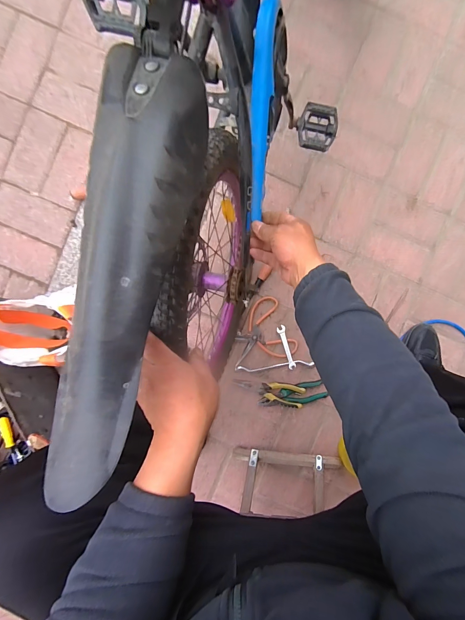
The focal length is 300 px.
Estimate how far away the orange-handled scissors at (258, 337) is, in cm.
79.1
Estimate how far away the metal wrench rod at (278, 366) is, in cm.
79.6
